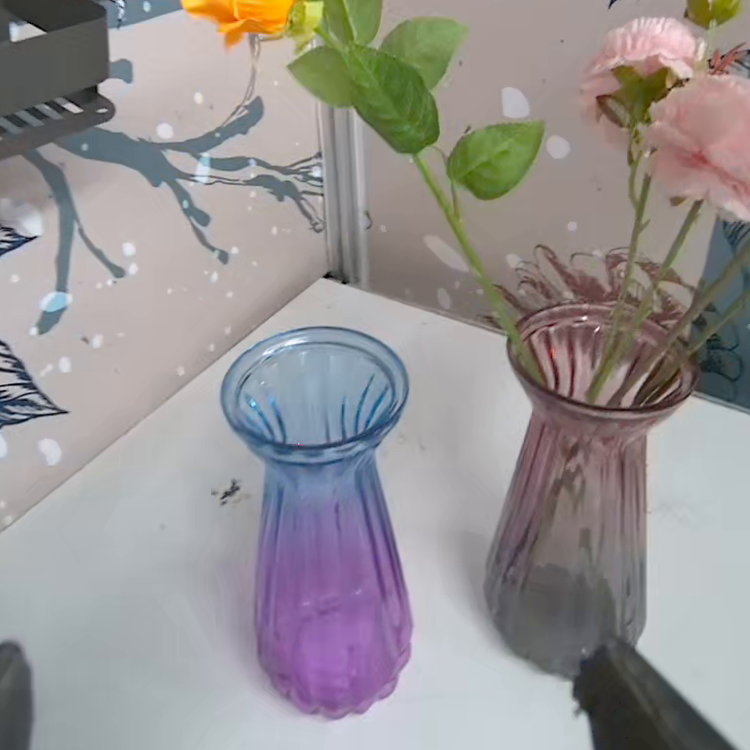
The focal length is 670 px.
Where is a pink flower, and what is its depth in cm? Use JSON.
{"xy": [709, 155], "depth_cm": 32.0}
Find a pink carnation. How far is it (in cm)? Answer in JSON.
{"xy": [657, 43], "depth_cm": 38.6}
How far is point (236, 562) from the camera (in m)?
0.536
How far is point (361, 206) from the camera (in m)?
0.888
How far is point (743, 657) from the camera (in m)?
0.440
